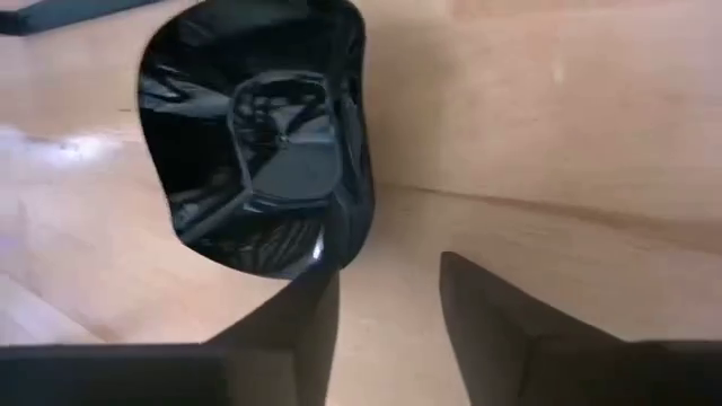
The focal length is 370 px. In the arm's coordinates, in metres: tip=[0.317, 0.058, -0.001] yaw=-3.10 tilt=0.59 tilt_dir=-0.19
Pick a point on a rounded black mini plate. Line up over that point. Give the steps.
Rounded black mini plate: at (261, 148)
Spot straight below the gripper: (412, 255)
Error right in the image ~ -0.033 m
Error up in the image ~ 0.035 m
Image right, in the arm's axes = (cos(yaw), sin(yaw)) = (cos(-3.10), sin(-3.10)) = (-0.999, -0.042)
Image up, in the arm's axes = (-sin(yaw), cos(yaw)) = (0.042, -0.999)
Move = error right * image right + error up * image up = -0.033 * (-0.999, -0.042) + 0.035 * (0.042, -0.999) = (0.034, -0.034) m
Goal = tip + move = (0.317, 0.058) + (0.034, -0.034) = (0.351, 0.024) m
Distance to move = sqrt(0.034**2 + (-0.034)**2) = 0.048 m
Already lined up (within 0.02 m)? 0.048 >= 0.02, so no
